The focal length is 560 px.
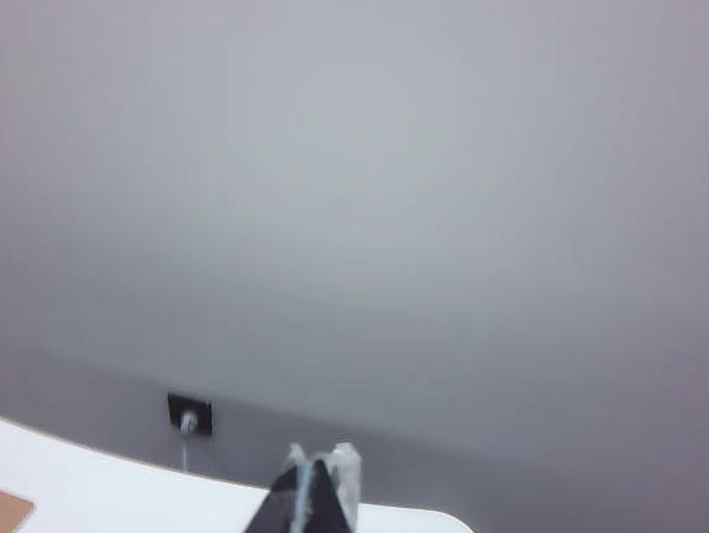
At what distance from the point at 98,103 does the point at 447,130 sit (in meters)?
0.516

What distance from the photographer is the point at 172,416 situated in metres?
1.122

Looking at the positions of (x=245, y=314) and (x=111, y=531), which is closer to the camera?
(x=111, y=531)

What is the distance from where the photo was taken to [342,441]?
41.21 inches

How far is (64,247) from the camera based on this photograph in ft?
3.219

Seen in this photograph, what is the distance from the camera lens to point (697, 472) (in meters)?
0.901

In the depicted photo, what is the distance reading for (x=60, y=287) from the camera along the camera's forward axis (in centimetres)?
102.9

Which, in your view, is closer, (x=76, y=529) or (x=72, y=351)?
(x=76, y=529)

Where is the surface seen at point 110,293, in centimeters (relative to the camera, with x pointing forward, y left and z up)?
(100.8, 43.3, -4.7)

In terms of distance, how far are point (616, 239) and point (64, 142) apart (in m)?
0.828

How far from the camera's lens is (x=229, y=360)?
3.348ft

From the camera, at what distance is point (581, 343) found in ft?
2.749

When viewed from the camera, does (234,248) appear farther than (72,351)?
No

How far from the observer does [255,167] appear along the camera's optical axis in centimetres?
82.8

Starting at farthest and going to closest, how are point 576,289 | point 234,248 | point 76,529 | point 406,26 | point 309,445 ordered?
point 309,445 → point 234,248 → point 576,289 → point 406,26 → point 76,529

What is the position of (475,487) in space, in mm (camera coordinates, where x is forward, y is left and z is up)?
(1023, -216, -393)

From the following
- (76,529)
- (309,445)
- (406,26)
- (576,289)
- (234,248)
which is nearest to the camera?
(76,529)

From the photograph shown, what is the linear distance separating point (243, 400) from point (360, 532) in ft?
1.675

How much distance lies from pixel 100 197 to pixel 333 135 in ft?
1.353

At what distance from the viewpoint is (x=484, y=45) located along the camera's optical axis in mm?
688

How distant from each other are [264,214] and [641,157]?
1.711 feet

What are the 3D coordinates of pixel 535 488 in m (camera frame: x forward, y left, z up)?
(0.993, -0.313, -0.384)

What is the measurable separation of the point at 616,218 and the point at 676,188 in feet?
0.250
